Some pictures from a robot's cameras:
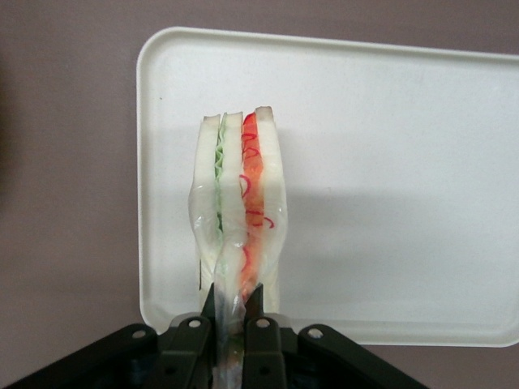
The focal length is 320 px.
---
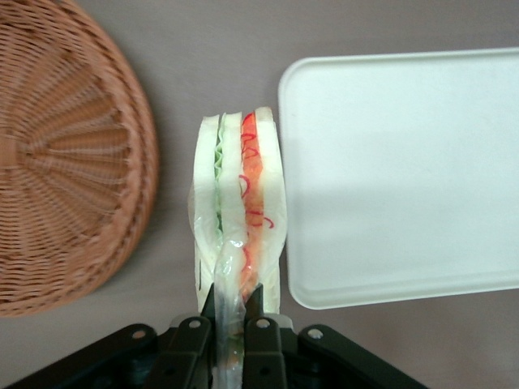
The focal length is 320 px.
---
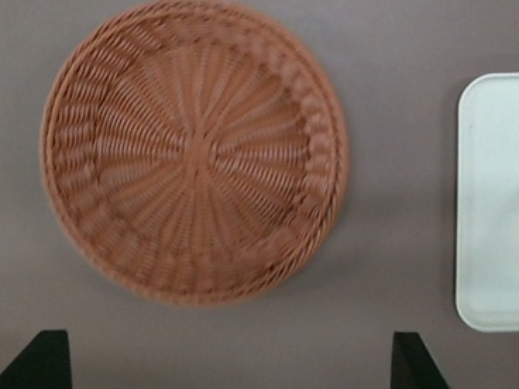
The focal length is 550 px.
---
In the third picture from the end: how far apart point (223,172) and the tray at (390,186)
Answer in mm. Approx. 174 mm.
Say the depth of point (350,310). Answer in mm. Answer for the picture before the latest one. Approx. 367 mm.
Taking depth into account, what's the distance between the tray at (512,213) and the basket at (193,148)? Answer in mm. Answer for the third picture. Approx. 331 mm.
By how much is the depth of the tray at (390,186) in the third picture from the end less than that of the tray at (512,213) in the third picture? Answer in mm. 271 mm.
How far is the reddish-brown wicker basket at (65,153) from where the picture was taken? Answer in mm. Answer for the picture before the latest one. Approx. 296 mm.
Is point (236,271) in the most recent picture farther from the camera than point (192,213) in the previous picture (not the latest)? Yep.
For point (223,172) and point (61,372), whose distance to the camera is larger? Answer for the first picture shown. Point (223,172).
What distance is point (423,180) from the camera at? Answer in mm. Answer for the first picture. Approx. 280 mm.
